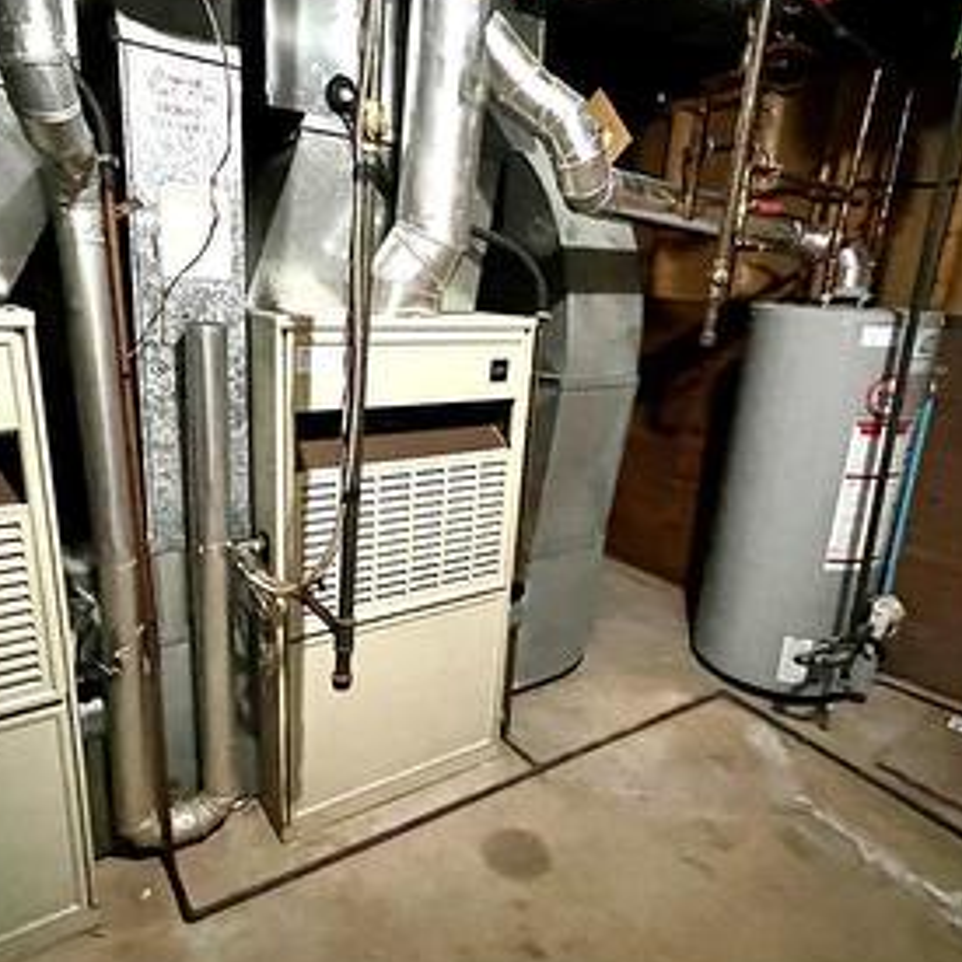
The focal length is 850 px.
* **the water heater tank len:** 1.14 metres
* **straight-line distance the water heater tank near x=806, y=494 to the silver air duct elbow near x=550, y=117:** 1.28 metres
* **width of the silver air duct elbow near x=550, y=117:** 0.14 metres
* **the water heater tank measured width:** 0.52 metres
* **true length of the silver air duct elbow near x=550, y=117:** 0.50 metres
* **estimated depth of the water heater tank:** 2.43 metres
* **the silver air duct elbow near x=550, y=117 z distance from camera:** 1.96 metres
